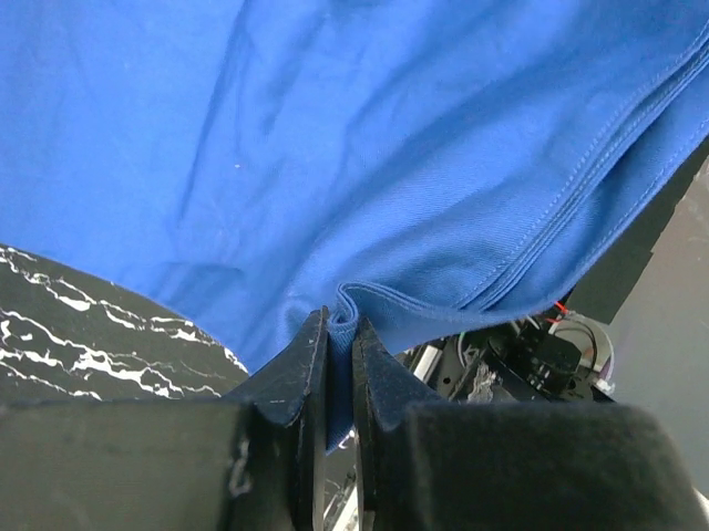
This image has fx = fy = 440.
[request] From the camera's point of view, which is nearer: point column 688, row 135 or point column 198, row 165?
[reply] point column 688, row 135
[request] distance camera point column 394, row 344
Answer in cm.
[reply] 17.5 cm
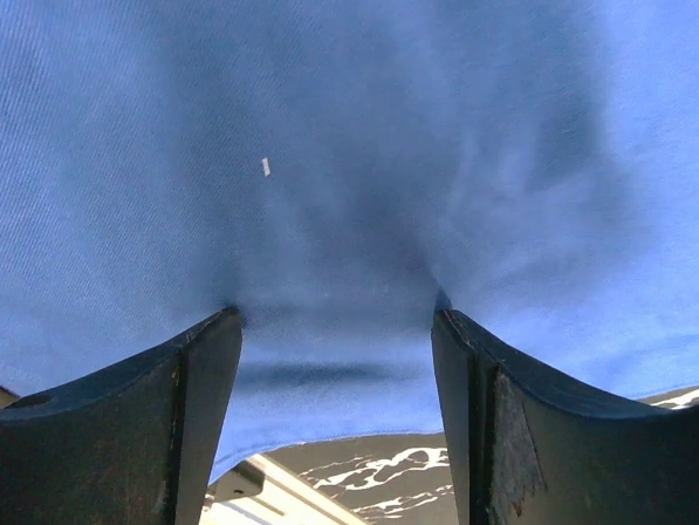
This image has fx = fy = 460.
[request] From the camera's point of view, which is nearer: point column 317, row 449 or point column 521, row 465?
[reply] point column 521, row 465
[request] distance camera point column 305, row 45
Answer in cm.
[reply] 9.4 cm
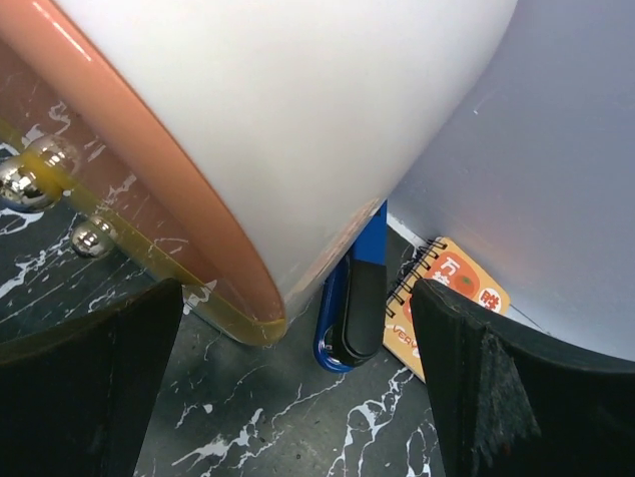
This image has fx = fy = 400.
[request] From the camera's point of view, which is nearer: point column 553, row 412 or point column 464, row 104?
[reply] point column 553, row 412
[request] distance camera point column 485, row 246
Answer in cm.
[reply] 30.9 cm
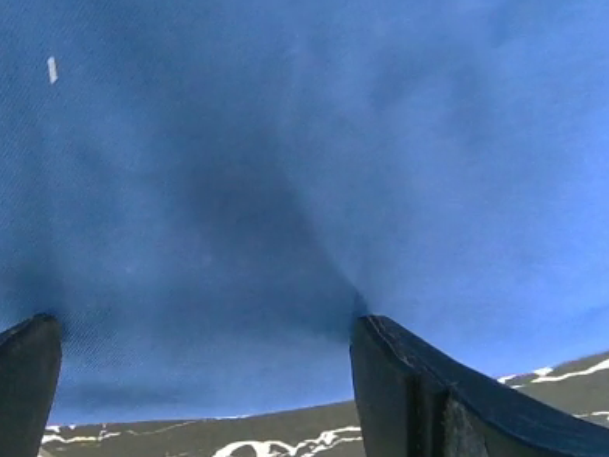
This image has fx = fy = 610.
[request] From the camera's point of view, which is nearer: point column 125, row 437 or point column 594, row 216?
[reply] point column 594, row 216
[request] distance camera point column 250, row 53
Answer in cm.
[reply] 11.8 cm
